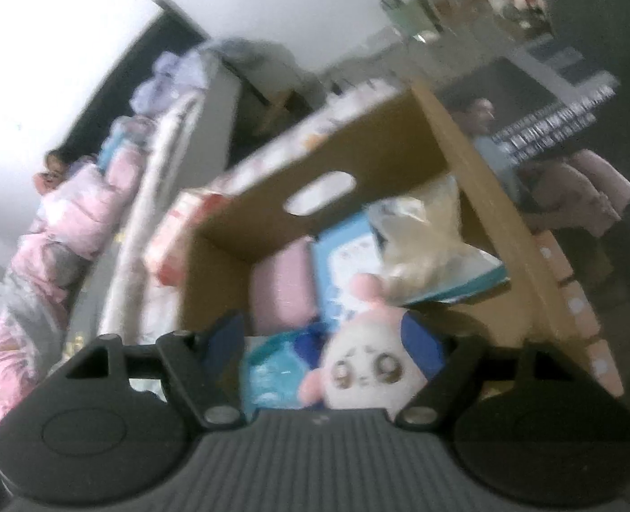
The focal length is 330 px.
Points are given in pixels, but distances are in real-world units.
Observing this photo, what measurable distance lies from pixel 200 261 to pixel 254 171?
270mm

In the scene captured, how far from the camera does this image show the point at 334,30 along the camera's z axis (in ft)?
4.985

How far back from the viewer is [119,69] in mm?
1512

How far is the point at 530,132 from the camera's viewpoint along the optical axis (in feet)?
1.142

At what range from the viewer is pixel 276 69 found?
171.3 cm

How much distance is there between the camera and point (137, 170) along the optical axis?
3.345 feet

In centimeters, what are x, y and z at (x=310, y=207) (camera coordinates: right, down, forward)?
(-0.4, -5.0, 34.4)

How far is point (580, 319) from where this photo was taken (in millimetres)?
235

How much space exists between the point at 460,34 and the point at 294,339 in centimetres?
147.7

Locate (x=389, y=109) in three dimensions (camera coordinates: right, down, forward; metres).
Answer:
(0.059, -0.116, 0.246)

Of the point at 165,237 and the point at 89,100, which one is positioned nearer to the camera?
the point at 165,237

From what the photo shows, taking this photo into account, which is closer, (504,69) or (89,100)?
(504,69)

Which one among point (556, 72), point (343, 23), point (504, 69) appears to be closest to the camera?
point (556, 72)

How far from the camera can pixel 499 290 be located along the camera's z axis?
226 mm

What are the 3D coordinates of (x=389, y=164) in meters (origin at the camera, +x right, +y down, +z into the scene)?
(0.066, -0.082, 0.288)

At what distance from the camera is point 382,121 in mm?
255

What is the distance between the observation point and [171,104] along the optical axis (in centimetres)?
133.1

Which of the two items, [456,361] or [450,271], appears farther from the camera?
[450,271]

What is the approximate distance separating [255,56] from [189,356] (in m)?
1.918

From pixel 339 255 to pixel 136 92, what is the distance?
1889 millimetres

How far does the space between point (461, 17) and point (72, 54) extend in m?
2.220

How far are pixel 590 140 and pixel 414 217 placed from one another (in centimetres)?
27.5

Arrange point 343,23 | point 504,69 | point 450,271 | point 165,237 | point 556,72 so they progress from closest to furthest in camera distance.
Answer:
1. point 450,271
2. point 556,72
3. point 504,69
4. point 165,237
5. point 343,23
